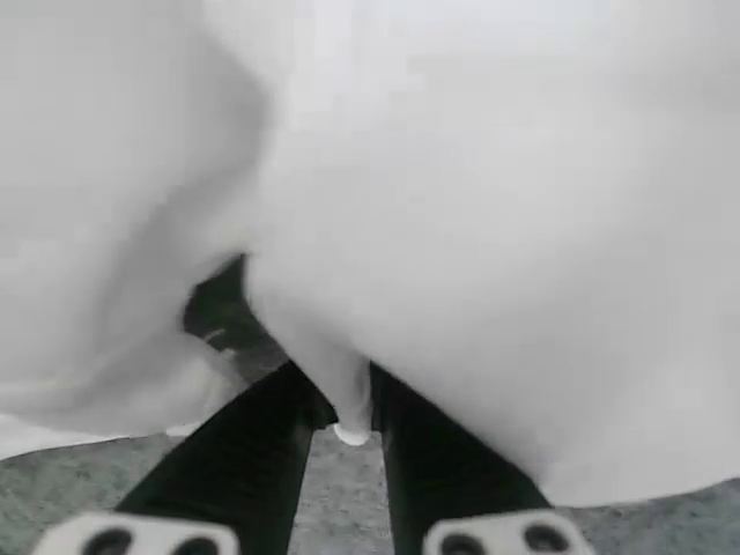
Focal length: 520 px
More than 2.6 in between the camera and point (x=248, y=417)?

yep

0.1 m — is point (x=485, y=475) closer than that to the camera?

yep

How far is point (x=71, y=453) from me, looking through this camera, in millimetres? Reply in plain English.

Point (x=71, y=453) has a depth from the camera of 149 mm.

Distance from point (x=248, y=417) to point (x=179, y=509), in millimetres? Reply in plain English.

The estimated distance from point (x=248, y=417) to point (x=179, y=509) is 25 mm.

